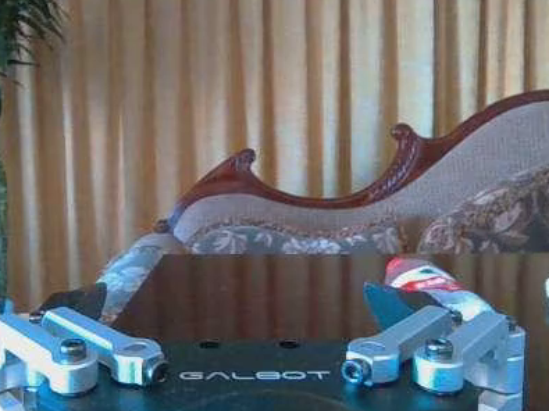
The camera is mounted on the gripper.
Let me know the depth of the surface at x=186, y=185. No need to be exact.
8 feet
Can you see whether the surface at x=100, y=211 or the surface at x=227, y=224 is farther from the camera?
the surface at x=100, y=211
Please compare the surface at x=284, y=275 and the surface at x=184, y=79 and say which is nearer to the camera.
the surface at x=284, y=275
Looking at this photo, what's the depth of the surface at x=466, y=25? No need to be exact.
8 feet
The surface at x=184, y=79 and the surface at x=29, y=199: distance? No need to be exact.
3 feet
Calculate the distance from the surface at x=100, y=211 to the surface at x=466, y=25. No need to be exact.
6 feet
Find the distance between the surface at x=29, y=199 and the camera. No need to be exact.
8 feet
